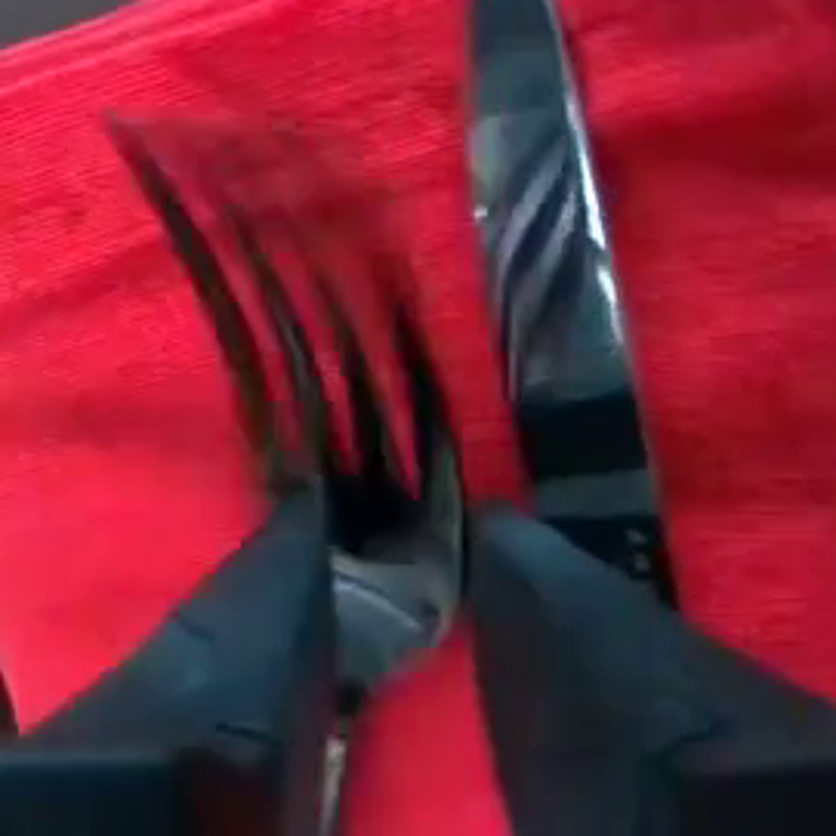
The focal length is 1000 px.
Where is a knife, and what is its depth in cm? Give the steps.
Location: (538, 205)
Edges: (487, 274), (608, 251)
Size in the image = sqrt((608 - 487)^2 + (274 - 251)^2) = 123 px
Actual size: about 1.1 cm
Depth = focal length * actual size / size in the image = 1000 * 1.1 / 123 = 8.9 cm
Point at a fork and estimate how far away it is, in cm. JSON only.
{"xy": [393, 501], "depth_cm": 10.0}
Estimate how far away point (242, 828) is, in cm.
5.6
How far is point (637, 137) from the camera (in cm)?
8.4
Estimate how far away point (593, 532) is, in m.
0.091
